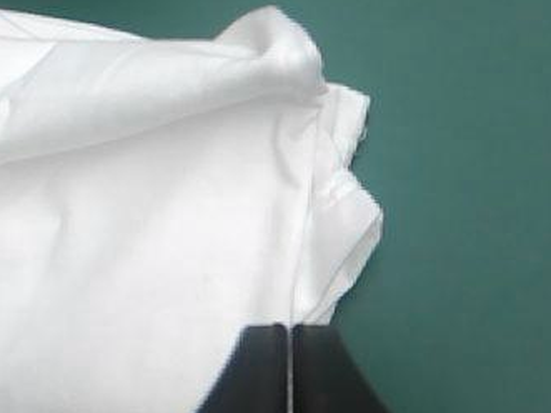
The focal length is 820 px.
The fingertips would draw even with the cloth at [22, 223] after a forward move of 6 inches.
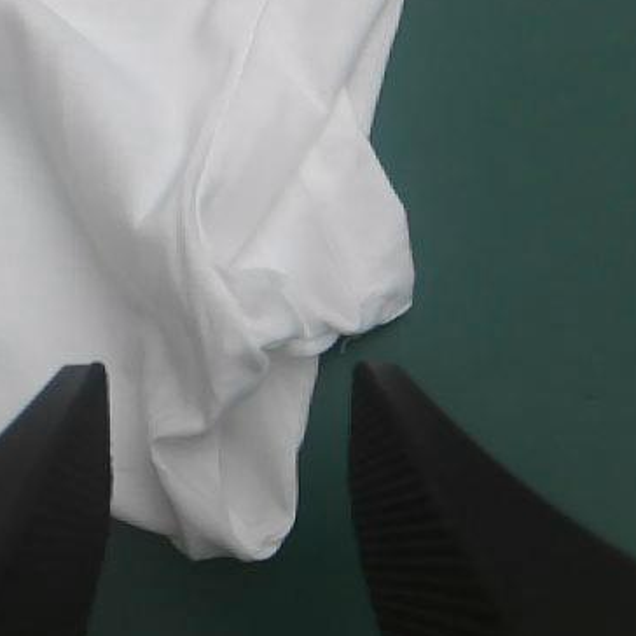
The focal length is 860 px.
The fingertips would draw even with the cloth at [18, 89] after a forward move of 6 inches.
